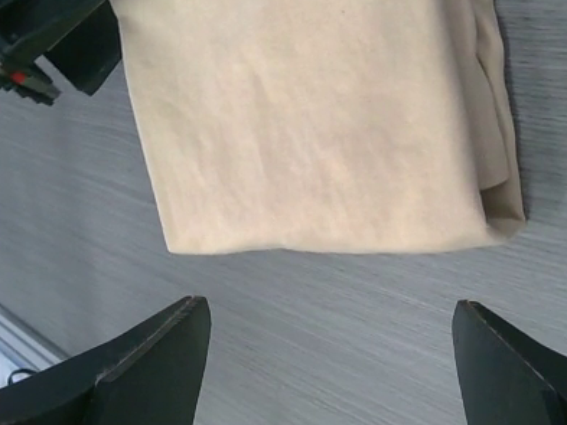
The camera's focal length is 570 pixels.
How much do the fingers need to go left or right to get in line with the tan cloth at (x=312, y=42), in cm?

Left by 1.0 cm.

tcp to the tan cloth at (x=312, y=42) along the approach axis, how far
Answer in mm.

163 mm.

